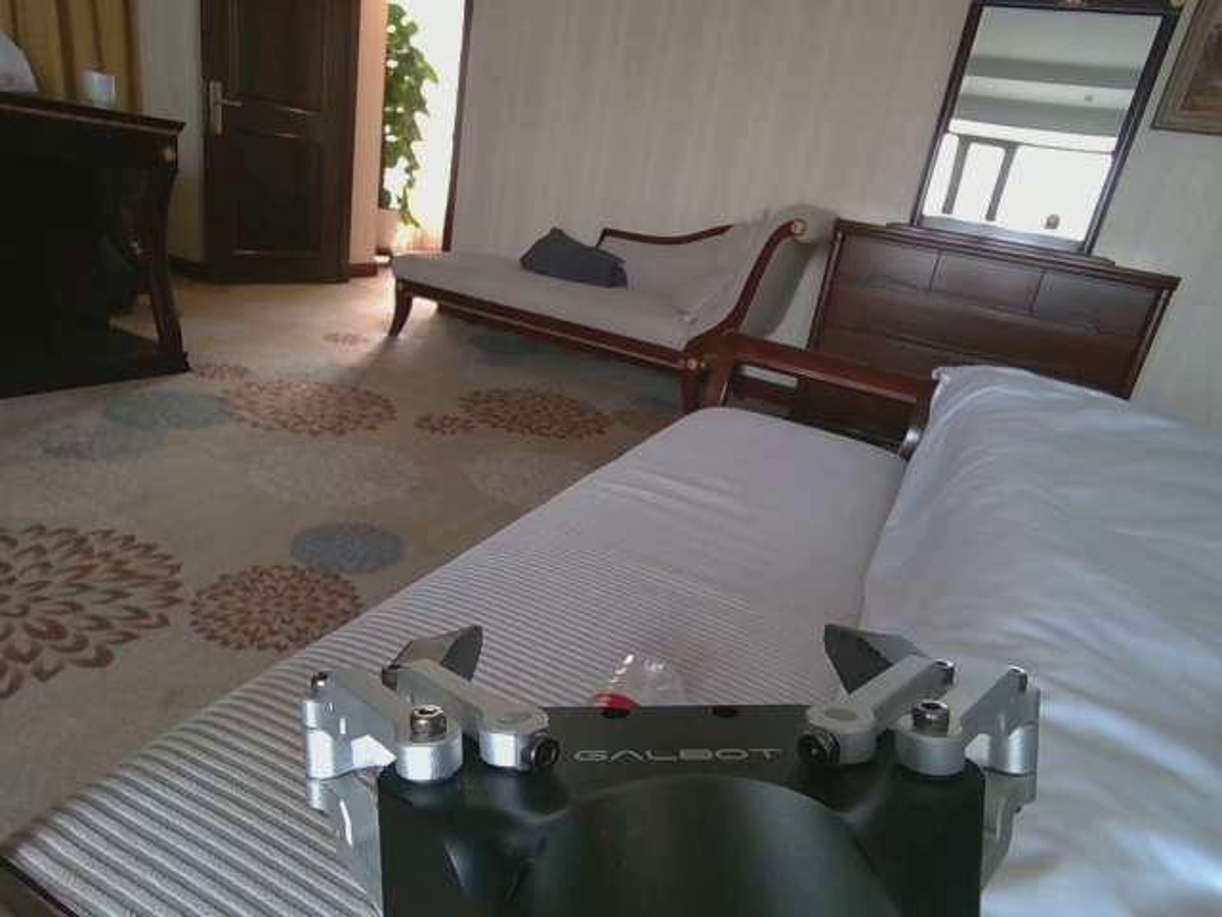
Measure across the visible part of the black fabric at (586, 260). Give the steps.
Physical size ~ 45.0 cm
Opposite edges: (531, 246), (624, 270)
Apparent size = sqrt((624 - 531)**2 + (270 - 246)**2) = 96 px
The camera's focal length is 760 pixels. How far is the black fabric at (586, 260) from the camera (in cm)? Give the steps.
Distance = focal length * physical size / apparent size = 760 * 45.0 / 96 = 356.2 cm
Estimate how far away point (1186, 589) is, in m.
0.611
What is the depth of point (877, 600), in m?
0.754
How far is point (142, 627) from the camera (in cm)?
129.6
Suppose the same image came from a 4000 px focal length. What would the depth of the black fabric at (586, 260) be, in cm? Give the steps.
Distance = focal length * physical size / apparent size = 4000 * 45.0 / 96 = 1875.0 cm
